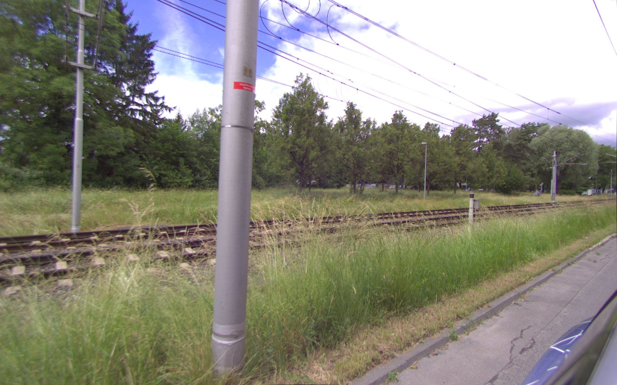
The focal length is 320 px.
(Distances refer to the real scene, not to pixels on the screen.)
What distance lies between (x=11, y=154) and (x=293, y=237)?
23427 millimetres

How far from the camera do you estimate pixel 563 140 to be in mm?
74869

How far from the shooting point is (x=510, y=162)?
6379cm

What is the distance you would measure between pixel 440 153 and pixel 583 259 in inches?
1388

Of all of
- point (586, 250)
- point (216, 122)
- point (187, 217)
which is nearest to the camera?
point (586, 250)

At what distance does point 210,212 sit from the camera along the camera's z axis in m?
15.4

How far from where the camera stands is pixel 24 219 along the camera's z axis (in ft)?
38.7

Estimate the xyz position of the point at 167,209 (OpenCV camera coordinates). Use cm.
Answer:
(-623, 93, 1455)

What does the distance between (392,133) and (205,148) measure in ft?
65.5

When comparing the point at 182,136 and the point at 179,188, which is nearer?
the point at 179,188

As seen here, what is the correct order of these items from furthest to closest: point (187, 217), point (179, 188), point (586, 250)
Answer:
point (179, 188) → point (187, 217) → point (586, 250)

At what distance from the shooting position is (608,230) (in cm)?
1163

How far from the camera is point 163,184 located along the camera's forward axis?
1120 inches

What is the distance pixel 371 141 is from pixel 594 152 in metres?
74.1

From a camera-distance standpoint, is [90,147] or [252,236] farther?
[90,147]

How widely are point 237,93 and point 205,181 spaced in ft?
99.6

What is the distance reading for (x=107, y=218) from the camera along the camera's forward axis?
13033mm

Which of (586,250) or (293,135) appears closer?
(586,250)

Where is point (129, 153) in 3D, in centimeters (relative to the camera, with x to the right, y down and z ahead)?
(-1507, -298, 2757)

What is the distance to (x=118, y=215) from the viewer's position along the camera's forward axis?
1318cm

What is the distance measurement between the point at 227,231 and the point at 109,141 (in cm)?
1845

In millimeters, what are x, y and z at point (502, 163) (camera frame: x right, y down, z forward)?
(33748, -4225, 54394)

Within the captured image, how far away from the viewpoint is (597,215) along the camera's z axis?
41.3ft
